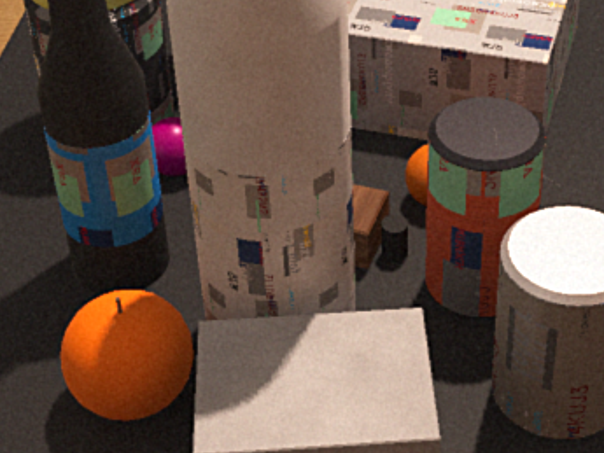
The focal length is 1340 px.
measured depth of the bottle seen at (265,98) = 63.6 cm.
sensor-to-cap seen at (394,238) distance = 82.9 cm.
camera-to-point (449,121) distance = 74.9 cm.
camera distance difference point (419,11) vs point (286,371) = 22.1 cm.
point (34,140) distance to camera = 95.2 cm.
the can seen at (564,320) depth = 66.8 cm.
